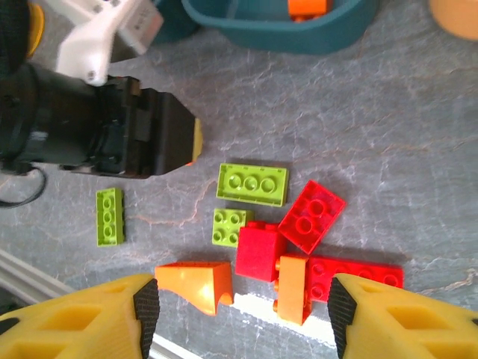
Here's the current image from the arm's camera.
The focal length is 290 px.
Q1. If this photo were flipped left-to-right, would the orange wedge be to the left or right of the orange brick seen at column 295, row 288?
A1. Right

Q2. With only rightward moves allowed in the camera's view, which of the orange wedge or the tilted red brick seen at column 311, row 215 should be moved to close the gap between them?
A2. The orange wedge

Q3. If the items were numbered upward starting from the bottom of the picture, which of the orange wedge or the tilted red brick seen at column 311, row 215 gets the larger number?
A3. The tilted red brick

